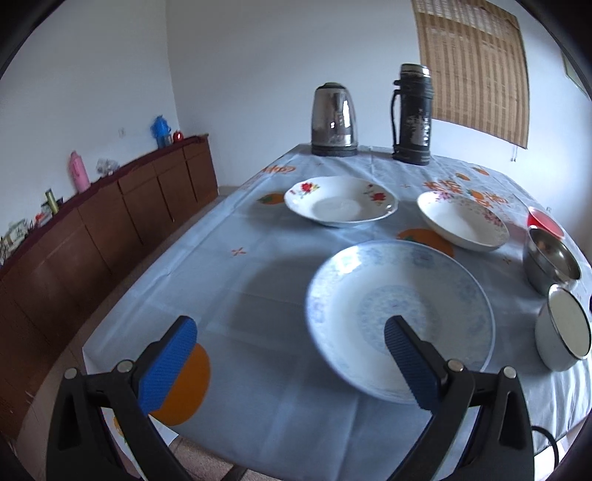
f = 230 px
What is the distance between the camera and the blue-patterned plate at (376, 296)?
~21 cm

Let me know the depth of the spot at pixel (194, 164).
~210 cm

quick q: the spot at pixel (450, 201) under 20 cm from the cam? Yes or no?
no

